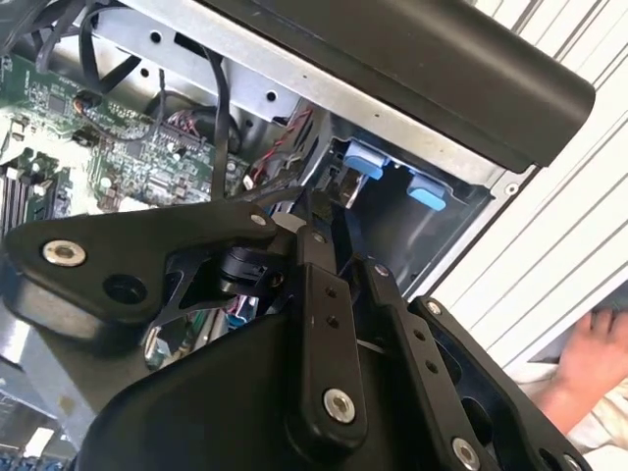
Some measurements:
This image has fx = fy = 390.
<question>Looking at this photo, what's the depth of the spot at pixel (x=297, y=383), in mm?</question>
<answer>It's about 67 millimetres away.</answer>
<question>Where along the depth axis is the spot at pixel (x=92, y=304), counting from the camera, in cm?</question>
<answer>6.2 centimetres, roughly.</answer>
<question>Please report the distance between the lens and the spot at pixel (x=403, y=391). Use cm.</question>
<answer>I'd say 8.0 centimetres.</answer>
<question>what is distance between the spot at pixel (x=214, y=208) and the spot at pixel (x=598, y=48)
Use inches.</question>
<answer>They're about 12.4 inches apart.</answer>
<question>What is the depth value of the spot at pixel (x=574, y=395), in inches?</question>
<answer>Looks like 22.6 inches.</answer>
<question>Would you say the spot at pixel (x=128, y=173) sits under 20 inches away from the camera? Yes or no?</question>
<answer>Yes.</answer>
